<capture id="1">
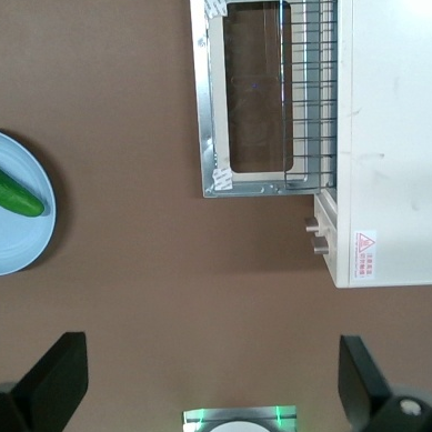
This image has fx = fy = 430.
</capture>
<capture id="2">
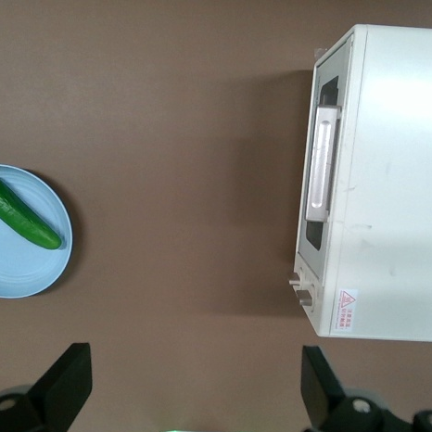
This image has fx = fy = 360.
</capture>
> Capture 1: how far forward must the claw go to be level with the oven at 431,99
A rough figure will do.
Approximately 27cm.
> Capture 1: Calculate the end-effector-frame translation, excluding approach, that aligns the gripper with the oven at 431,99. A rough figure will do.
Right: 18cm, up: 10cm.
